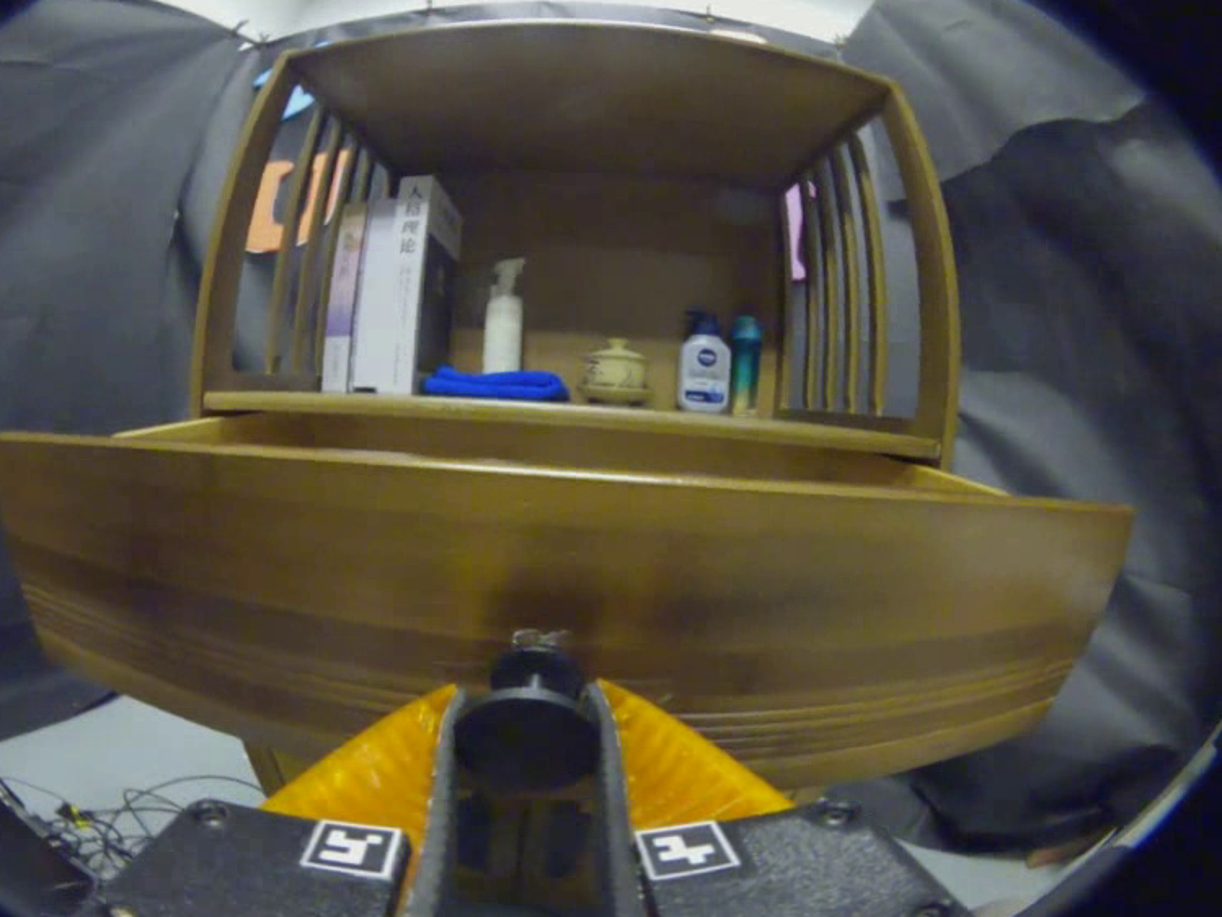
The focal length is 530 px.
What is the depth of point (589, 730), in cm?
10.8
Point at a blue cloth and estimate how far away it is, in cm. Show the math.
Location: (519, 385)
Edges: (427, 380), (565, 388)
Apparent size = sqrt((565 - 427)**2 + (388 - 380)**2) = 138 px
Actual size ~ 13.8 cm
Depth = focal length * actual size / apparent size = 530 * 13.8 / 138 = 53.0 cm
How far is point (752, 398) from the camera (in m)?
0.62
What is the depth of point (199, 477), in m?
0.14
